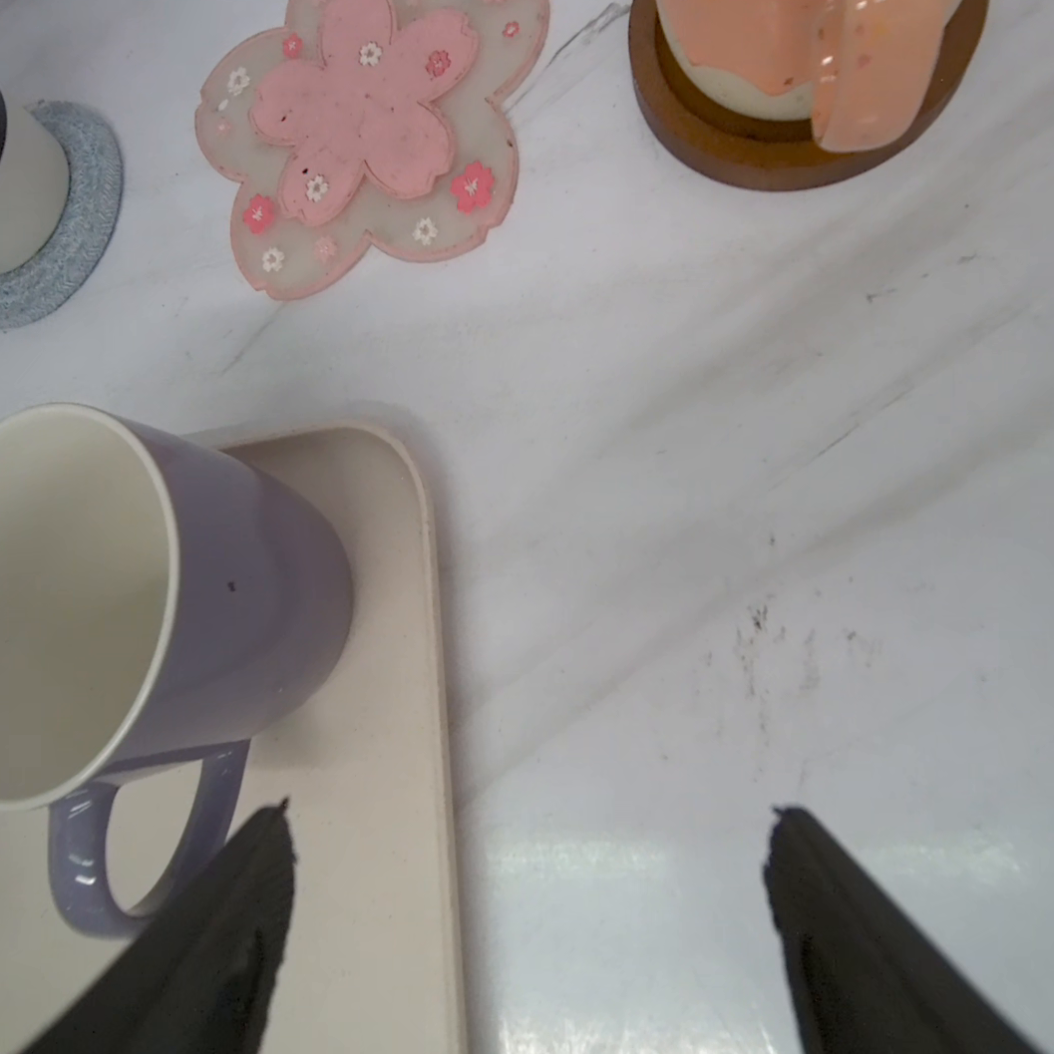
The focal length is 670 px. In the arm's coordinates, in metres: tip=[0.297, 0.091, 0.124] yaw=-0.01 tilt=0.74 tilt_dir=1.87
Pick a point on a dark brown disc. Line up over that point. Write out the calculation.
Dark brown disc: pixel (785, 153)
Going straight down, the gripper lands at: (621, 740)
Gap right in the image ≈ 0.060 m
Gap up in the image ≈ 0.166 m
Image right, in the arm's axes = (cos(yaw), sin(yaw)) = (cos(-0.01), sin(-0.01)) = (1.000, -0.010)
Image up, in the arm's axes = (-sin(yaw), cos(yaw)) = (0.010, 1.000)
Move = gap right × image right + gap up × image up = 0.060 × (1.000, -0.010) + 0.166 × (0.010, 1.000) = (0.062, 0.165) m
Target = tip + move = (0.297, 0.091) + (0.062, 0.165) = (0.359, 0.256) m
Length of the move = √(0.062² + 0.165²) = 0.176 m
Lined up to begin with (within 0.02 m)? 0.176 ≥ 0.02, so no
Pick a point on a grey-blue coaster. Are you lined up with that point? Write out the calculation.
Grey-blue coaster: pixel (92, 205)
Going straight down, the gripper lands at: (621, 740)
Gap right in the image ≈ -0.220 m
Gap up in the image ≈ 0.201 m
Image right, in the arm's axes = (cos(yaw), sin(yaw)) = (cos(-0.01), sin(-0.01)) = (1.000, -0.010)
Image up, in the arm's axes = (-sin(yaw), cos(yaw)) = (0.010, 1.000)
Move = gap right × image right + gap up × image up = -0.220 × (1.000, -0.010) + 0.201 × (0.010, 1.000) = (-0.218, 0.203) m
Target = tip + move = (0.297, 0.091) + (-0.218, 0.203) = (0.079, 0.294) m
Length of the move = √((-0.218)² + 0.203²) = 0.298 m
Lined up (within 0.02 m)? 0.298 ≥ 0.02, so no
